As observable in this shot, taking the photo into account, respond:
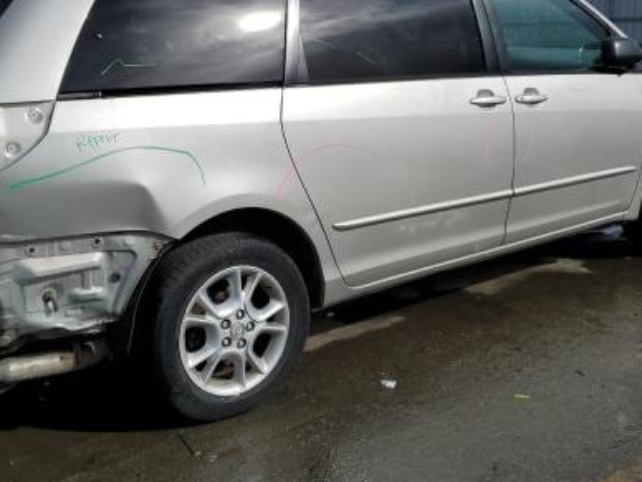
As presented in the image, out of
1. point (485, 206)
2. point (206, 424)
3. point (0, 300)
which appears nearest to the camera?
point (0, 300)

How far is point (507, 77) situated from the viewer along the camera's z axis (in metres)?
4.44

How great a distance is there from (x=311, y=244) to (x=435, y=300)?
1.49 metres

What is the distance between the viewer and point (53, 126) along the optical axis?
3.02 metres

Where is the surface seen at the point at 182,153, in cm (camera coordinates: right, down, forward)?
(-53, -33, 325)

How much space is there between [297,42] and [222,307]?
1164mm

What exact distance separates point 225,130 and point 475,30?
1661 mm

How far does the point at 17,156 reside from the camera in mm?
2975

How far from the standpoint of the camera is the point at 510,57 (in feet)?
14.7

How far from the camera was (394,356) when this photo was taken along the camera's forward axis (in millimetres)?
4228

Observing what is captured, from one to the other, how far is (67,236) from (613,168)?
333 centimetres

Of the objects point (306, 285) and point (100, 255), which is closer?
point (100, 255)

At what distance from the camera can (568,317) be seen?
470cm

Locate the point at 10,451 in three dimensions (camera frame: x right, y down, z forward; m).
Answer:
(-1.22, 0.83, 3.42)

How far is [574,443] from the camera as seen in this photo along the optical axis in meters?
3.34

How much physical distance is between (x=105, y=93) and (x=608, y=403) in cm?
239

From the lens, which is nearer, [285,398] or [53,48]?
[53,48]

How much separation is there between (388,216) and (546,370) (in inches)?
39.9

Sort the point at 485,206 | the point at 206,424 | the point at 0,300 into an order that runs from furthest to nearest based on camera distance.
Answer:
the point at 485,206, the point at 206,424, the point at 0,300

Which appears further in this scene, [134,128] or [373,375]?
[373,375]

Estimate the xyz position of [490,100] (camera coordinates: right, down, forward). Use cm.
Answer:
(85, -71, 430)

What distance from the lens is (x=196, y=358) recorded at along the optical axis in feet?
11.3

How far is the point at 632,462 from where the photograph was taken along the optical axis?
318cm
